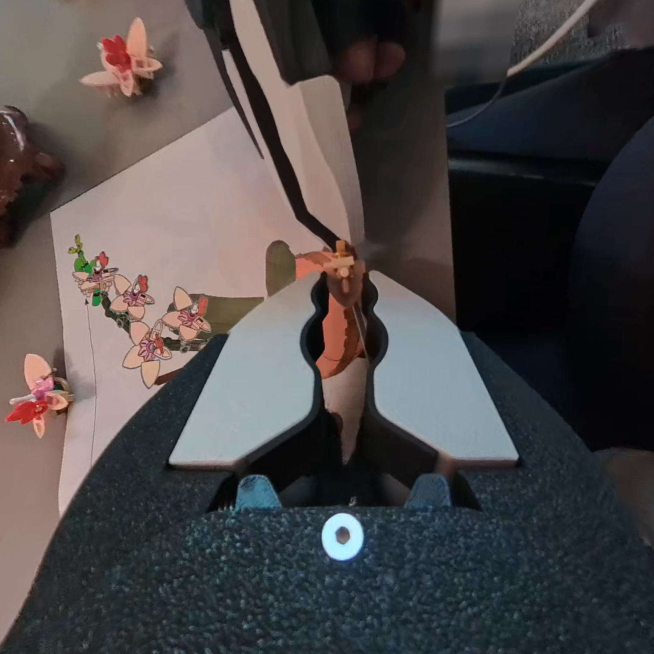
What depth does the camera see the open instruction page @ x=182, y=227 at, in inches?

7.3

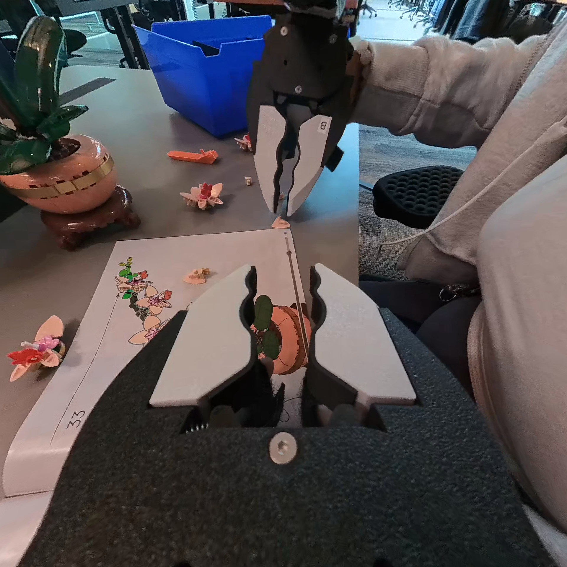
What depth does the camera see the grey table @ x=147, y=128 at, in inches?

15.8

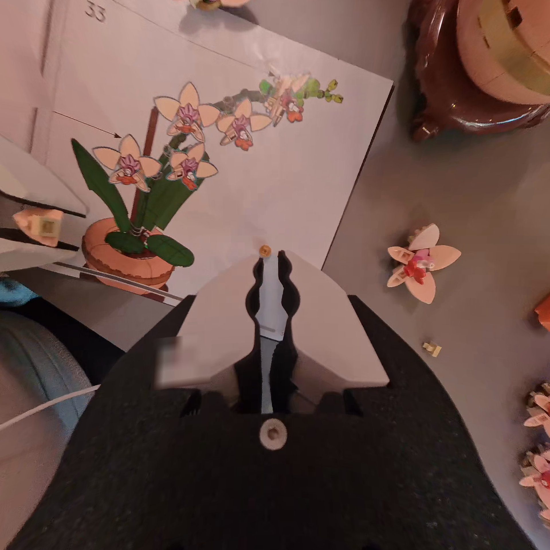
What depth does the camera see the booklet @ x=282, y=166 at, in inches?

5.7

